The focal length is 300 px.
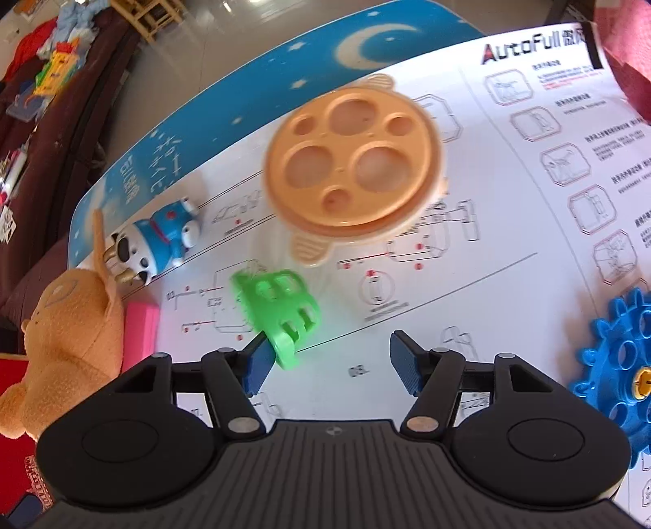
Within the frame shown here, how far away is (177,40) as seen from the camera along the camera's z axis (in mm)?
1417

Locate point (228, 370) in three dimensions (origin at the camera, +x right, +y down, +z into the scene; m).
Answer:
(-0.031, 0.031, 0.081)

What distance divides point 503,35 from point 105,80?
6.473ft

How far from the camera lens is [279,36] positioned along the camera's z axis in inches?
41.30

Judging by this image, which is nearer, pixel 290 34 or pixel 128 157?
pixel 128 157

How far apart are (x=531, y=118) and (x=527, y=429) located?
0.743ft

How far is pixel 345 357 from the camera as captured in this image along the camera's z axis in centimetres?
17.8

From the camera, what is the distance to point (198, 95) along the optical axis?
302 mm

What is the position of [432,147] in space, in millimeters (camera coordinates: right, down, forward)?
(52, -62, 151)

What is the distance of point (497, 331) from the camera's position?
0.157 m

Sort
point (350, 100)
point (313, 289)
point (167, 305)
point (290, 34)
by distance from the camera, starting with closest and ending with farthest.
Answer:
1. point (350, 100)
2. point (313, 289)
3. point (167, 305)
4. point (290, 34)

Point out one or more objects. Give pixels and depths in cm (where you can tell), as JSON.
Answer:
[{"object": "orange holed dish", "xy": [354, 163], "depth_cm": 15.8}, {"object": "pink block", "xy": [140, 338], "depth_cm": 20.9}, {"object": "blue gear", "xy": [619, 362]}, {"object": "green lattice ball", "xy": [277, 309], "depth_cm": 13.8}]

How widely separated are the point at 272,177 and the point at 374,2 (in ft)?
4.443

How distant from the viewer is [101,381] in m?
0.167

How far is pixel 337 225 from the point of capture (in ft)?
0.498

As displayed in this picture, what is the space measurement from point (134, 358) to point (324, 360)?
0.164 m

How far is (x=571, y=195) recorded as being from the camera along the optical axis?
0.525ft

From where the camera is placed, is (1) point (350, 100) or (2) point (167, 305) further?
(2) point (167, 305)
